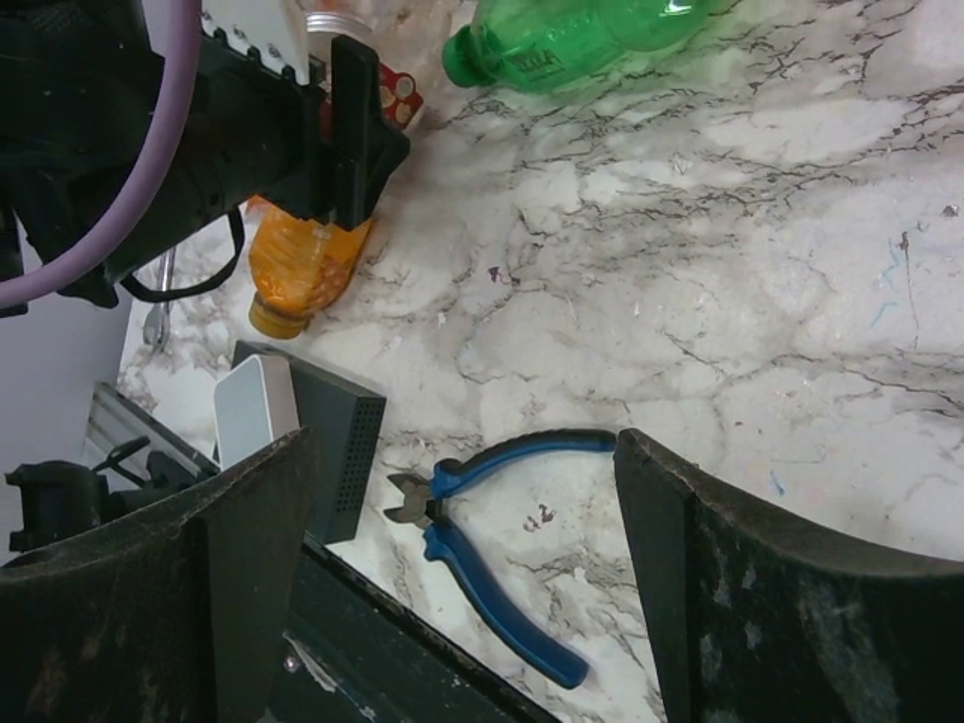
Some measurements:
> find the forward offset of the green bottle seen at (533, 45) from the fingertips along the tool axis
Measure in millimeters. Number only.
212
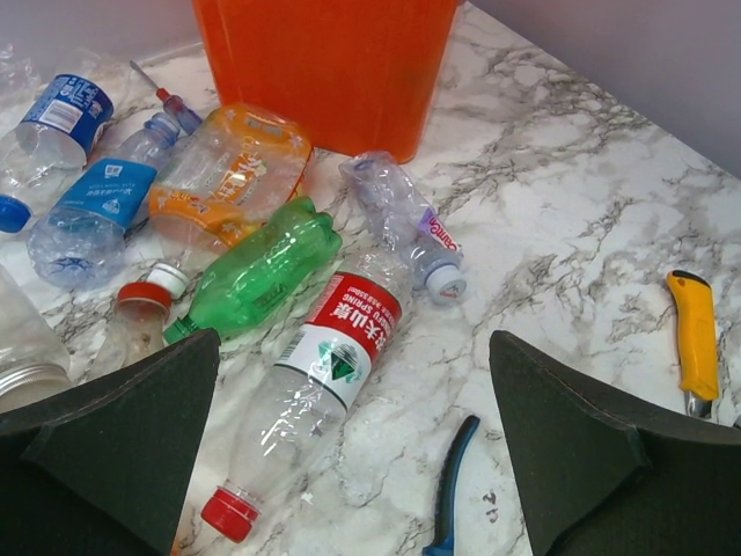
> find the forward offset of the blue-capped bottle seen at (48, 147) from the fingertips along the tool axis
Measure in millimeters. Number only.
276
